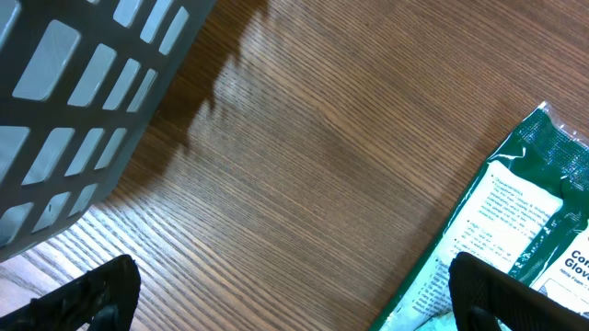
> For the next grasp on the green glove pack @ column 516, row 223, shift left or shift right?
right
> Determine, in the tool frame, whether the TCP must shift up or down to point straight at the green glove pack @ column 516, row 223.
down
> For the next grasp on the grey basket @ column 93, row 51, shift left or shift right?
left
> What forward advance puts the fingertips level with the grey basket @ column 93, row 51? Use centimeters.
6.2
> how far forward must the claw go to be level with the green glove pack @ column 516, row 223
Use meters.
0.088
